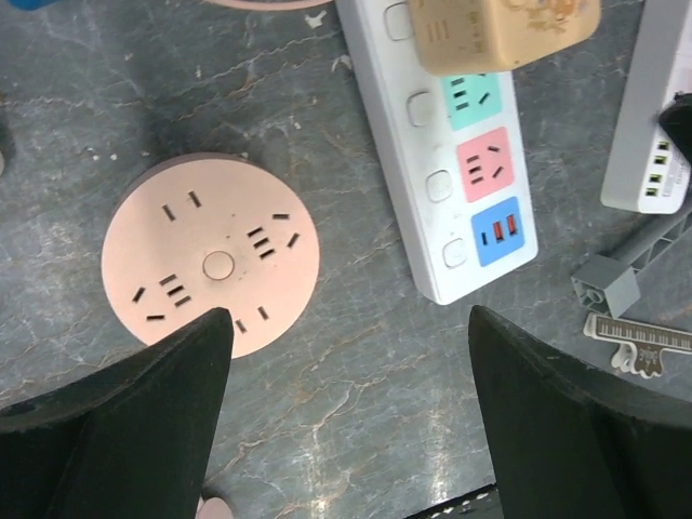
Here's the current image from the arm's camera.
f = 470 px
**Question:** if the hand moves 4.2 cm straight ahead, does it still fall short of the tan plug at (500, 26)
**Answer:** yes

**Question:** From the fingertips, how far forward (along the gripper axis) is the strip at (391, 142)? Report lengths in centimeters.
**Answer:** 11.8 cm

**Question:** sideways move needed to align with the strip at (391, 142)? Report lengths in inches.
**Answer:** right: 0.9 in

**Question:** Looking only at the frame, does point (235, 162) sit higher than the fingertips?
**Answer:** yes

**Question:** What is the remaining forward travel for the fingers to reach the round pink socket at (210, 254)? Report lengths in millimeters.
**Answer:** 61 mm

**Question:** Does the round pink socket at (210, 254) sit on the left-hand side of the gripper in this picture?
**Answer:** yes

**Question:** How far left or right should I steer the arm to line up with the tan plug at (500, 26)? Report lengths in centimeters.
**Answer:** right: 5.7 cm

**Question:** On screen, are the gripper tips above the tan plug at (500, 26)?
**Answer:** no

